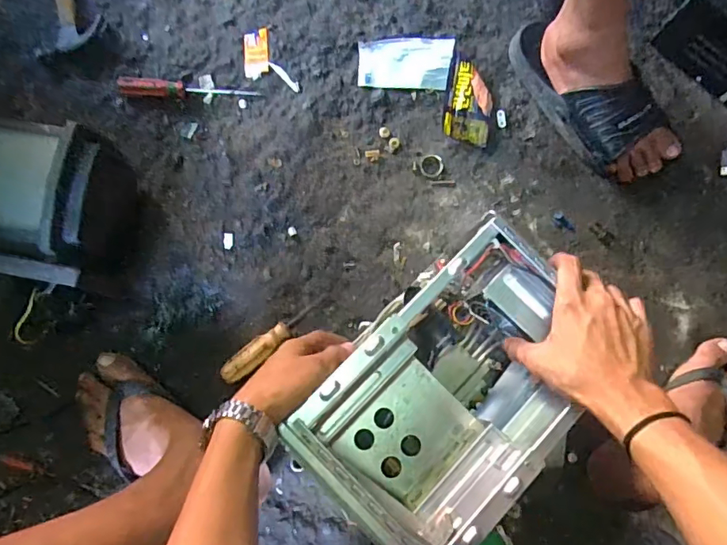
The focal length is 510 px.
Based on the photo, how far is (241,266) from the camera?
2.143 feet

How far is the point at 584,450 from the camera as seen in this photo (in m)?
0.610

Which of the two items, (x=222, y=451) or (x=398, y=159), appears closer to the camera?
(x=222, y=451)

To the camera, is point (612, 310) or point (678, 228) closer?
point (612, 310)

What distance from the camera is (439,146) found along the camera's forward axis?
2.252 ft

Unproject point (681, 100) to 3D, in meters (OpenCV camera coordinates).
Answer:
(0.443, -0.239, 0.706)

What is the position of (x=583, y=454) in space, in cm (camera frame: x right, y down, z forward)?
(26.4, 21.9, 61.0)

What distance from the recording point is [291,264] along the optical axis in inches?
25.85

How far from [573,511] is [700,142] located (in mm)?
517

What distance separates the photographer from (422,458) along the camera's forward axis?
0.532 meters

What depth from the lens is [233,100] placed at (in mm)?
701

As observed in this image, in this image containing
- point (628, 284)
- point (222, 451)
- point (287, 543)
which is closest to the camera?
point (222, 451)

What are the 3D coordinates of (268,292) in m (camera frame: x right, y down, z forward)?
(-0.121, 0.026, 0.648)

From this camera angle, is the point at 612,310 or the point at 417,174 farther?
the point at 417,174

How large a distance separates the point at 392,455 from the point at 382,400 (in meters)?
0.057

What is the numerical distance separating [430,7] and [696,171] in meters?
0.437

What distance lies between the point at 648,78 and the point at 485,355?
46.3 centimetres

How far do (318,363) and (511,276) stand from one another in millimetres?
209

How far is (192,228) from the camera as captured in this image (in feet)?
2.155

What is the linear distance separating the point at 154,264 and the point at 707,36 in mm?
776

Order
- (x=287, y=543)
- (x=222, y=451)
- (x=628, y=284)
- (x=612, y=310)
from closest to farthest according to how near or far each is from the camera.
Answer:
(x=222, y=451), (x=612, y=310), (x=287, y=543), (x=628, y=284)

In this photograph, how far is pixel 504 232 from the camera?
1.553 feet

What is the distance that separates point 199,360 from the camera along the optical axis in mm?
628
